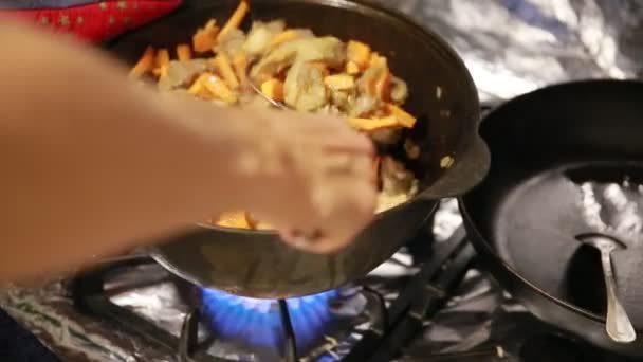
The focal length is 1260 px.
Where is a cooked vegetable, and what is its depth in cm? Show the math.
Pixel: (305, 87)
Edges: (297, 61), (311, 110)
Size in pixels = √((311 − 297)² + (110 − 61)²) = 51 px
True size ≈ 3.8 cm
Depth = focal length × true size / size in pixels = 1260 × 3.8 / 51 = 93.9 cm
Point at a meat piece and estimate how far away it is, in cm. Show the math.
Pixel: (300, 54)
Edges: (251, 70), (345, 46)
Size in pixels = √((345 − 251)² + (70 − 46)²) = 97 px
True size ≈ 7.6 cm
Depth = focal length × true size / size in pixels = 1260 × 7.6 / 97 = 98.7 cm
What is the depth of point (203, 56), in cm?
102.8
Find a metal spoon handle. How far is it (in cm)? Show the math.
Pixel: (614, 306)
Edges: (602, 248), (623, 342)
Size in pixels = √((623 − 602)² + (342 − 248)²) = 96 px
True size ≈ 6.4 cm
Depth = focal length × true size / size in pixels = 1260 × 6.4 / 96 = 84.0 cm
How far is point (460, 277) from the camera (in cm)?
97.0
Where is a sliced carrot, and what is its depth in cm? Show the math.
Pixel: (373, 123)
Edges: (349, 124), (398, 123)
Size in pixels = √((398 − 349)² + (124 − 123)²) = 49 px
True size ≈ 3.6 cm
Depth = focal length × true size / size in pixels = 1260 × 3.6 / 49 = 92.6 cm
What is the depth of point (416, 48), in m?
0.985
